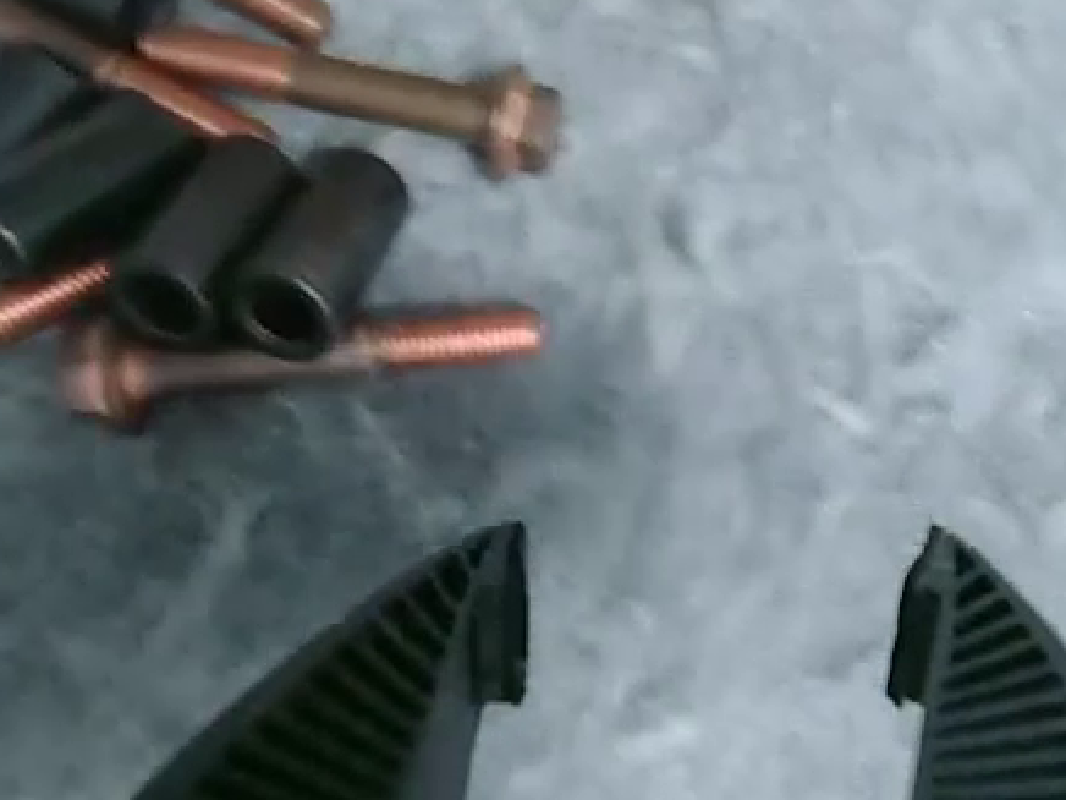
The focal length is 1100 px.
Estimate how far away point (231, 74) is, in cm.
19.0
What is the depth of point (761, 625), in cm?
17.5
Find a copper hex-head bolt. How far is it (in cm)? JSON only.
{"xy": [116, 375], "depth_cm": 16.7}
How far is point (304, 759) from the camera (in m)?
0.09
